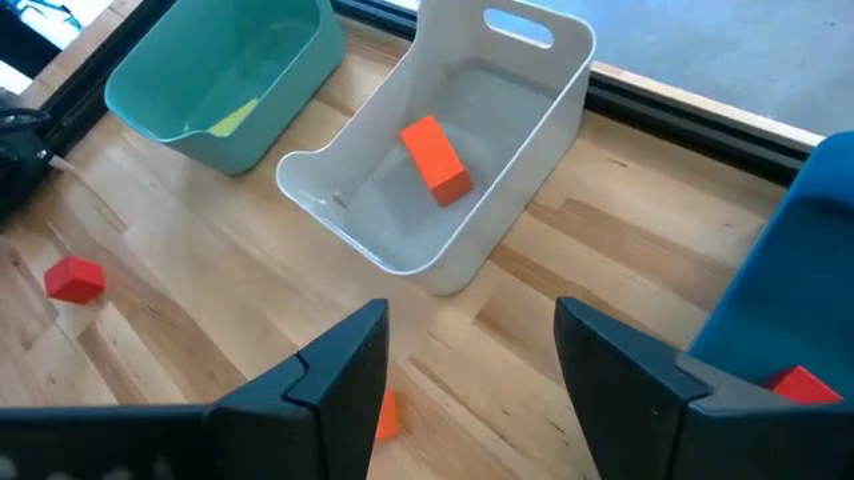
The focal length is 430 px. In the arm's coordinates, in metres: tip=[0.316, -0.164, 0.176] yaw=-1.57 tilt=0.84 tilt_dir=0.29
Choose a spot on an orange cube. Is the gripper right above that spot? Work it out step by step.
Orange cube: at (443, 172)
Spot straight below the gripper: (544, 391)
Gap right in the image ≈ -0.053 m
Gap up in the image ≈ 0.147 m
Image right, in the arm's axes = (cos(yaw), sin(yaw)) = (cos(-1.57), sin(-1.57)) = (0.001, -1.000)
Image up, in the arm's axes = (-sin(yaw), cos(yaw)) = (1.000, 0.001)
Move = gap right × image right + gap up × image up = -0.053 × (0.001, -1.000) + 0.147 × (1.000, 0.001) = (0.147, 0.053) m
Goal = tip + move = (0.316, -0.164) + (0.147, 0.053) = (0.463, -0.111) m
Distance to move = √(0.147² + 0.053²) = 0.156 m
Lined up (within 0.02 m)? 0.156 ≥ 0.02, so no
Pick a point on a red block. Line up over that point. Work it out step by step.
Red block: at (75, 275)
Spot straight below the gripper: (544, 391)
Gap right in the image ≈ -0.396 m
Gap up in the image ≈ 0.104 m
Image right, in the arm's axes = (cos(yaw), sin(yaw)) = (cos(-1.57), sin(-1.57)) = (0.001, -1.000)
Image up, in the arm's axes = (-sin(yaw), cos(yaw)) = (1.000, 0.001)
Move = gap right × image right + gap up × image up = -0.396 × (0.001, -1.000) + 0.104 × (1.000, 0.001) = (0.104, 0.396) m
Goal = tip + move = (0.316, -0.164) + (0.104, 0.396) = (0.420, 0.232) m
Distance to move = √(0.104² + 0.396²) = 0.409 m
Lined up to begin with (within 0.02 m)? 0.409 ≥ 0.02, so no
